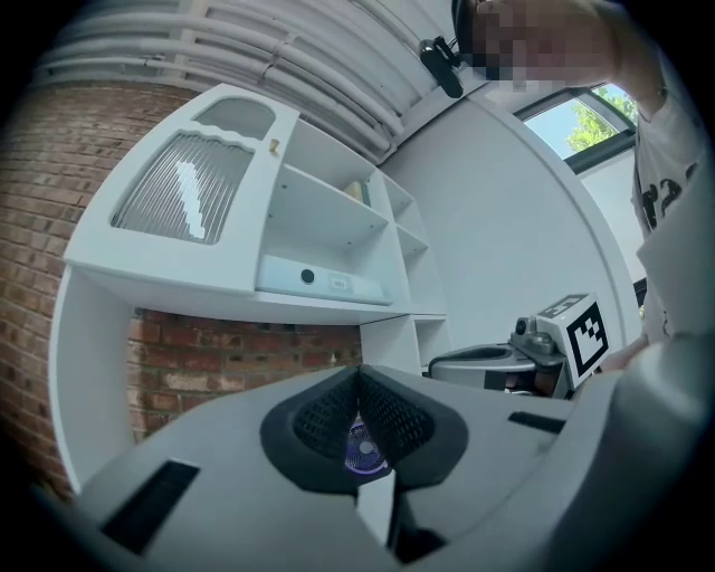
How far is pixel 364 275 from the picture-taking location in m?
0.652

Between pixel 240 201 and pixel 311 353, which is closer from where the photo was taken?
pixel 240 201

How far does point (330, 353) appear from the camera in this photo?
62.5cm

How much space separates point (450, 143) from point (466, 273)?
3.362ft

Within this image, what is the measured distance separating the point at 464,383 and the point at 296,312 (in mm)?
317

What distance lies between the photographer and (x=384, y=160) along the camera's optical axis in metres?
1.350

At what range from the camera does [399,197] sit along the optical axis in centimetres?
89.7

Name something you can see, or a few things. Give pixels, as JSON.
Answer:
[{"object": "door", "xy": [184, 186]}]

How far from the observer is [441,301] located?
745mm

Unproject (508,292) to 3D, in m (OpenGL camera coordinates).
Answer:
(0.730, -0.042, -0.659)

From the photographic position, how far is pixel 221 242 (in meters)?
0.206

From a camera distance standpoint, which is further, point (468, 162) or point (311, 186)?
point (468, 162)

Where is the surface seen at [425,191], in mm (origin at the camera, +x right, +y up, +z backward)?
(490, 677, -1103)

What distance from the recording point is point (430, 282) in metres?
0.796

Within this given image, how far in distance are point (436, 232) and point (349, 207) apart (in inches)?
27.93

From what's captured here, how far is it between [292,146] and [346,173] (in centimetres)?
28.3

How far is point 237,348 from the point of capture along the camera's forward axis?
430 millimetres
